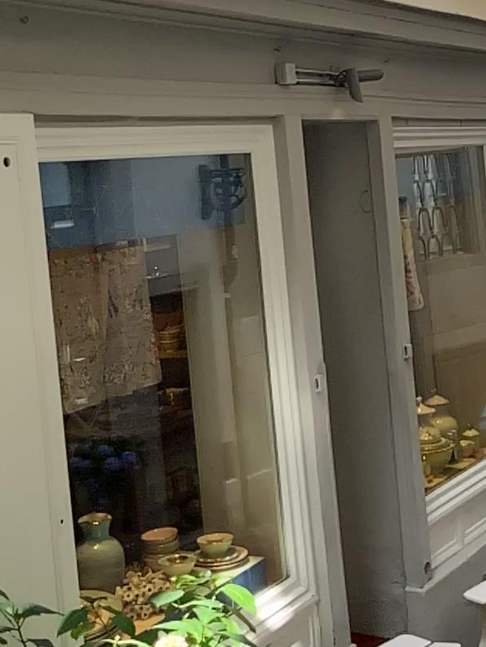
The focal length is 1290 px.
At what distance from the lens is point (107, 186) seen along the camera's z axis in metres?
4.47

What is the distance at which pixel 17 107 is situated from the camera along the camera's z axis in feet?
12.7

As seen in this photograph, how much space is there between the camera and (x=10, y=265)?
378cm

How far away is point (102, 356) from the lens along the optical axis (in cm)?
500

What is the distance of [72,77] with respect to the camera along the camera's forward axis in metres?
4.10

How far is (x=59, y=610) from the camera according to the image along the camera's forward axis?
11.9 feet

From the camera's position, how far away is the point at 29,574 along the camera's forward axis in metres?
3.75
